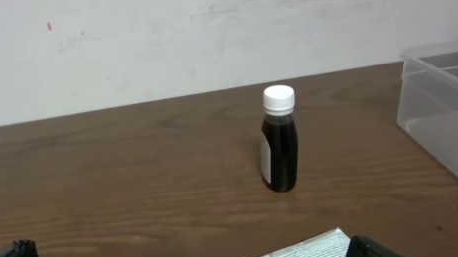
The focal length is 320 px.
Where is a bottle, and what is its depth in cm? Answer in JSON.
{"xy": [279, 144], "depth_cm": 32.9}
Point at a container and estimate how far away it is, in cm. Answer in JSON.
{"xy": [450, 95], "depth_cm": 32.7}
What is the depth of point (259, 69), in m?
0.60
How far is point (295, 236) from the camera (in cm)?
30.4
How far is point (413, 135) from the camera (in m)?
0.40
